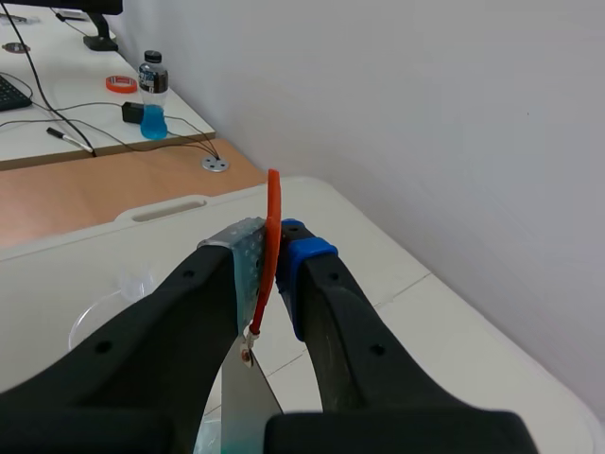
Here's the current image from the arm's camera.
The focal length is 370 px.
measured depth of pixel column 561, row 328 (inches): 22.5
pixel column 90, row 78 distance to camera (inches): 46.6
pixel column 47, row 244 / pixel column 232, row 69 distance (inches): 29.0
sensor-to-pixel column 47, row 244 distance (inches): 16.5
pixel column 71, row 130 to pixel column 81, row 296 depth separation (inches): 22.1
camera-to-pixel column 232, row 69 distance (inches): 39.3
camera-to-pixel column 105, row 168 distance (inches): 35.0
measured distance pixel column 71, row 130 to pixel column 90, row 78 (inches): 13.5
